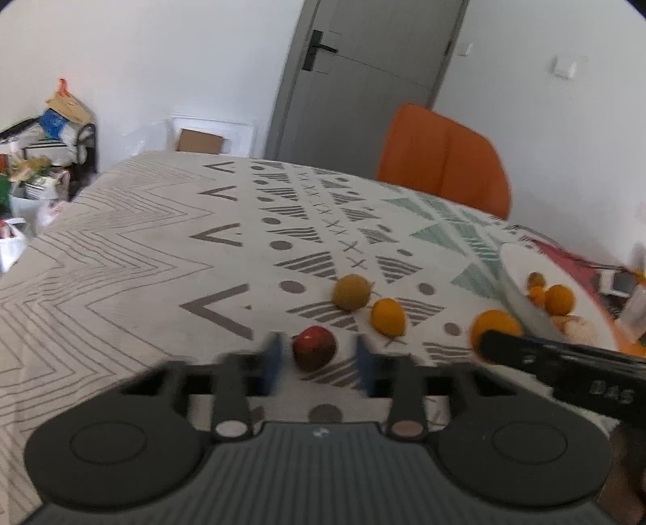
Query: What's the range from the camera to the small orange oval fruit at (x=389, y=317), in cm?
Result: 19.5 centimeters
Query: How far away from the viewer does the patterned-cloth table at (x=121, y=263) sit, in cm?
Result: 17.8 centimeters
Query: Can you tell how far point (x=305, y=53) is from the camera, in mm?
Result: 1228 millimeters
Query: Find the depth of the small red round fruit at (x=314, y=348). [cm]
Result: 15.4 centimeters
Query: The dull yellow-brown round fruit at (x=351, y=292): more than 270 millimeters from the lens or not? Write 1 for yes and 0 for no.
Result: 0
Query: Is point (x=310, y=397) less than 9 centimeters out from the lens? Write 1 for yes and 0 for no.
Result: 0
